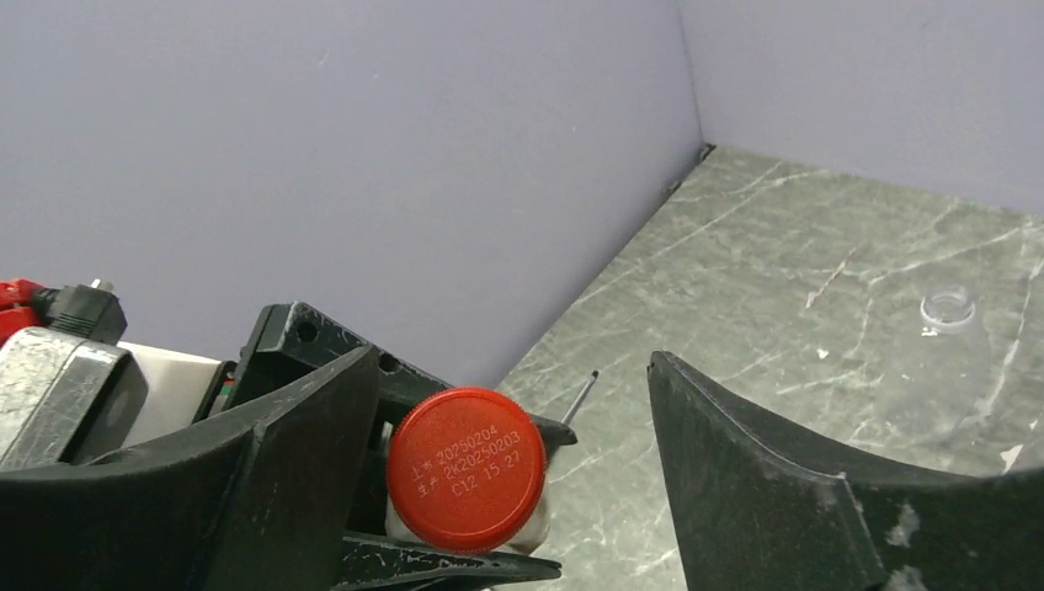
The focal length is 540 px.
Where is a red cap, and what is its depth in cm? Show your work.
Pixel: (467, 468)
Endpoints: (458, 552), (474, 388)
Span in the image = √((474 − 458)² + (552 − 388)²) = 165 px
Real span ≈ 3.9 cm
Distance = focal length × real span ÷ span in the image = 540 × 3.9 ÷ 165 = 12.8 cm
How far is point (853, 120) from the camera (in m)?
0.677
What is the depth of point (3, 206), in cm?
40.0
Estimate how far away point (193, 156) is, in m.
0.463
